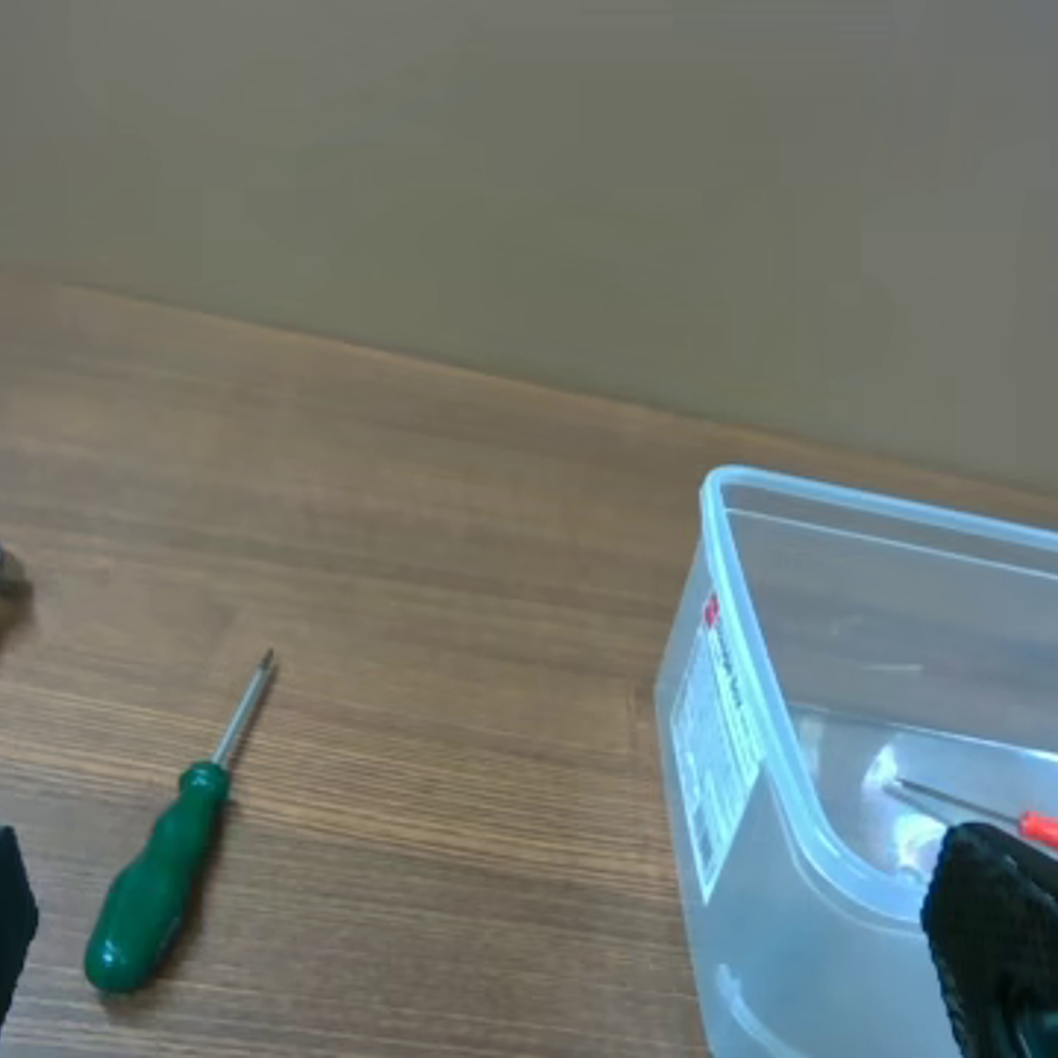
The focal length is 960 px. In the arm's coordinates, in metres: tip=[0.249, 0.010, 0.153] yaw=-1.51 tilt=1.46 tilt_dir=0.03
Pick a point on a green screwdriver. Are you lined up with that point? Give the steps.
Green screwdriver: pixel (148, 897)
Where the gripper would land if lowered straight down: below the picture
Error right in the picture ≈ -0.057 m
Error up in the picture ≈ 0.096 m
Picture right, in the arm's axes = (cos(yaw), sin(yaw)) = (cos(-1.51), sin(-1.51)) = (0.061, -0.998)
Picture up, in the arm's axes = (-sin(yaw), cos(yaw)) = (0.998, 0.061)
Move = error right * picture right + error up * picture up = -0.057 * (0.061, -0.998) + 0.096 * (0.998, 0.061) = (0.092, 0.063) m
Goal = tip + move = (0.249, 0.010) + (0.092, 0.063) = (0.341, 0.073) m
Length of the move = sqrt(0.092^2 + 0.063^2) = 0.112 m
Lined up (within 0.02 m)? 0.112 >= 0.02, so no
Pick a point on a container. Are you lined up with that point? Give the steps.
Container: pixel (1056, 674)
Where the gripper would land if lowered straight down: below the picture
Error right in the picture ≈ 0.258 m
Error up in the picture ≈ 0.226 m
Picture right, in the arm's axes = (cos(yaw), sin(yaw)) = (cos(-1.51), sin(-1.51)) = (0.061, -0.998)
Picture up, in the arm's axes = (-sin(yaw), cos(yaw)) = (0.998, 0.061)
Move = error right * picture right + error up * picture up = 0.258 * (0.061, -0.998) + 0.226 * (0.998, 0.061) = (0.241, -0.244) m
Goal = tip + move = (0.249, 0.010) + (0.241, -0.244) = (0.490, -0.234) m
Length of the move = sqrt(0.241^2 + (-0.244)^2) = 0.343 m
Lined up (within 0.02 m)? 0.343 >= 0.02, so no
